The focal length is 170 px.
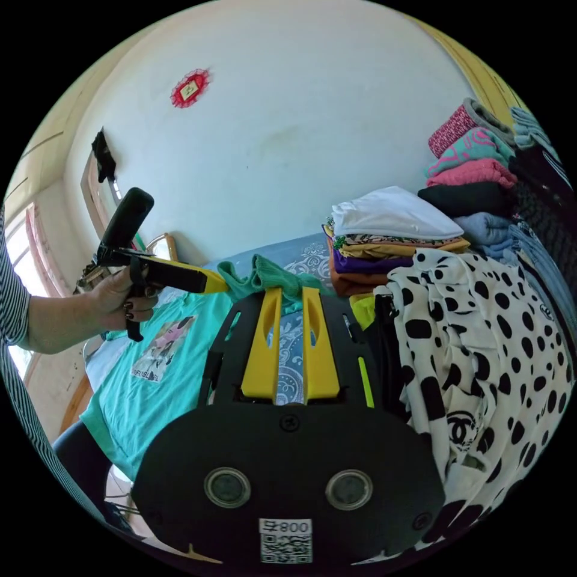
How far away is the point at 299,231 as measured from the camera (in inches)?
46.48

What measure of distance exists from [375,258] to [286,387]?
1.406 ft

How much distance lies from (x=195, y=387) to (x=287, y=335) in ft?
1.022

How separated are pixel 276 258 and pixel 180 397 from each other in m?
0.806

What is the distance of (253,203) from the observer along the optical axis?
1.099 metres

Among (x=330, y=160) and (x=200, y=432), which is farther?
(x=330, y=160)

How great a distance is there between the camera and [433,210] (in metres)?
0.423

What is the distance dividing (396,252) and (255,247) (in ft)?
3.530

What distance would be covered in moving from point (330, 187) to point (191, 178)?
1.077 m

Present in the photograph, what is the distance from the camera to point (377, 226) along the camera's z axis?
434 millimetres

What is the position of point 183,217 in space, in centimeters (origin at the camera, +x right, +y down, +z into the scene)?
(-92.9, -65.1, 119.4)

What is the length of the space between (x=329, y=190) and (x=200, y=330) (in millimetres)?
1098

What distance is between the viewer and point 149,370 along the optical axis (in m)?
0.531

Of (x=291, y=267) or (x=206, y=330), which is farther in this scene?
(x=291, y=267)

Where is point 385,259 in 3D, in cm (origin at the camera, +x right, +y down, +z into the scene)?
(27.8, -9.9, 44.7)

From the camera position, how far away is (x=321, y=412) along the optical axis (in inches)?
1.89

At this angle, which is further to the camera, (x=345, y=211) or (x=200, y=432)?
(x=345, y=211)

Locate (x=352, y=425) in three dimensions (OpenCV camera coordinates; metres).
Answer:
(0.020, 0.044, 0.043)

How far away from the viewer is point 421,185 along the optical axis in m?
0.781

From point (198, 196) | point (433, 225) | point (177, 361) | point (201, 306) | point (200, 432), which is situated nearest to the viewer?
point (200, 432)

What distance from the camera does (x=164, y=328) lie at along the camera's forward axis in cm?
76.0

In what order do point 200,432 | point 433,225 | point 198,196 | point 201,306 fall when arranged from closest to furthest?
point 200,432 < point 433,225 < point 201,306 < point 198,196

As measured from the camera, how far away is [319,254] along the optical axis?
0.829m
